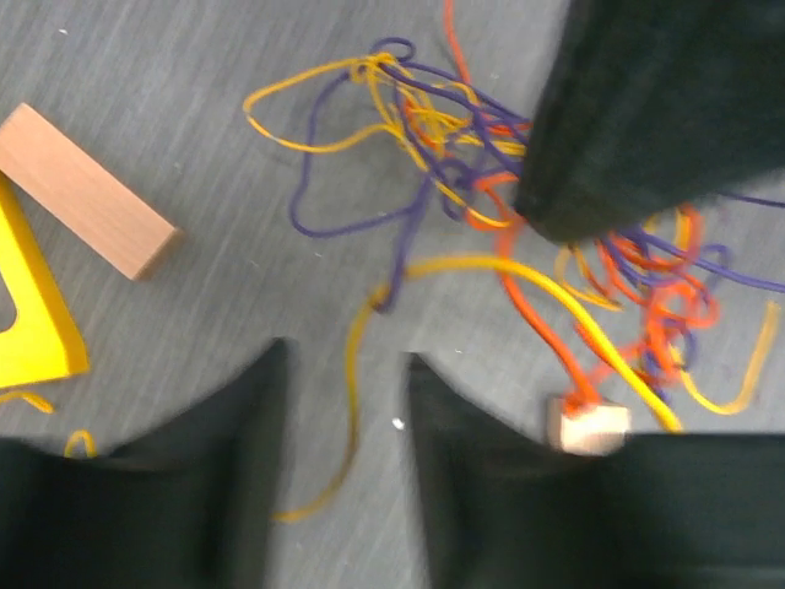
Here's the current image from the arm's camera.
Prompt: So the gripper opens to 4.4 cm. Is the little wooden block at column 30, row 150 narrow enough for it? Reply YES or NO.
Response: YES

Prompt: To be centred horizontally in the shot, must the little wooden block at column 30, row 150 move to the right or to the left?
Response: right

